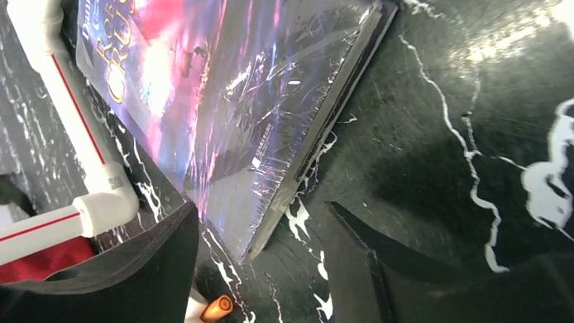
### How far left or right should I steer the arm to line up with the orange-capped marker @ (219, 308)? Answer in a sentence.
For the fingers to line up with the orange-capped marker @ (219, 308), the hand should shift 3.0 centimetres to the left.

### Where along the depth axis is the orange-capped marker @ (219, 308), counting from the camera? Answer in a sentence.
The orange-capped marker @ (219, 308) is at a depth of 24.7 centimetres.

